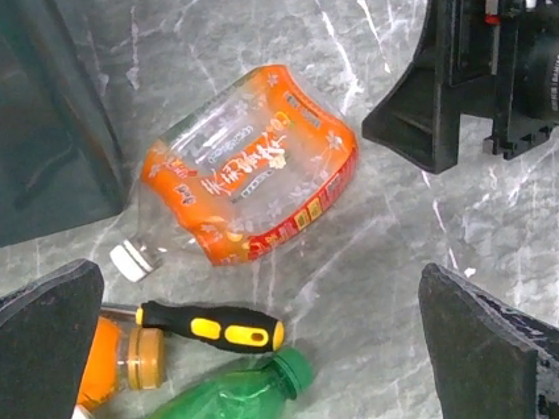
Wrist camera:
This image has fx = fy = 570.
Input: Could you work out how far sideways the hand must move to line up with the orange bottle at column 125, row 353, in centimetres?
Output: Left: 9.5 cm
Input: How far forward along the tool axis does the yellow-and-black screwdriver at column 239, row 330 sit relative to the gripper's fingertips, in centimetres?
Output: 9.5 cm
Input: Along the approach vector, what's the offset from the TCP to the orange bottle at column 125, row 353, in centimetres?
Output: 7.4 cm
Input: Lateral offset, tool tip to the yellow-and-black screwdriver at column 239, row 330, in centimetres?
Output: Left: 2.3 cm
